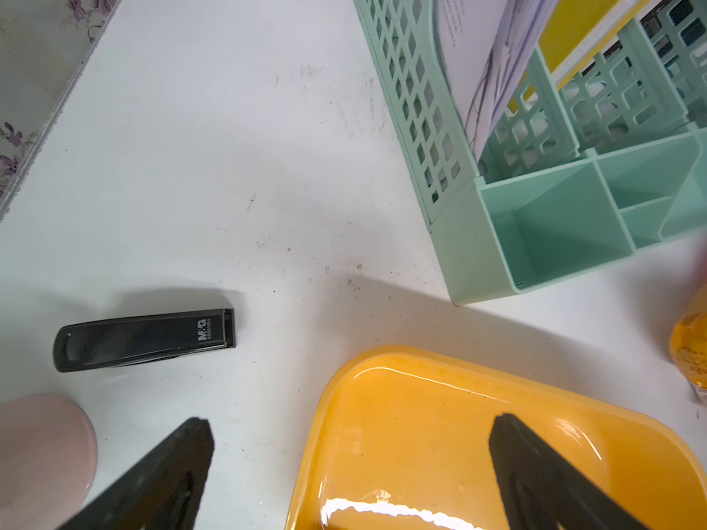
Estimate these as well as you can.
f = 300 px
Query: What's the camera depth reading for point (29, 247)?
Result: approx. 245 millimetres
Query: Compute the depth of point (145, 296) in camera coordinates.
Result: approx. 241 millimetres
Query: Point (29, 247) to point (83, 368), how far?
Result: approx. 134 millimetres
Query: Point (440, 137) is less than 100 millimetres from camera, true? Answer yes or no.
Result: no
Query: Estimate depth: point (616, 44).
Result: approx. 236 millimetres
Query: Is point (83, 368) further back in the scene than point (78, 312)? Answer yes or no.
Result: no
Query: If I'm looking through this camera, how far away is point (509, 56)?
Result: approx. 127 millimetres
